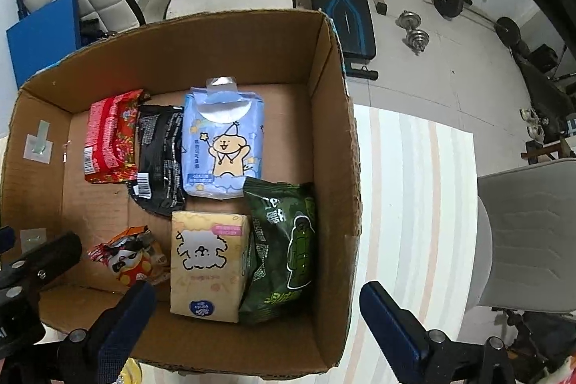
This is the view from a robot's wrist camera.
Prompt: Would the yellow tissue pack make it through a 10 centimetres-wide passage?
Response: yes

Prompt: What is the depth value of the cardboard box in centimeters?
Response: 15.5

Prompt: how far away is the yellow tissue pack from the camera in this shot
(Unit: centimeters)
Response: 18.0

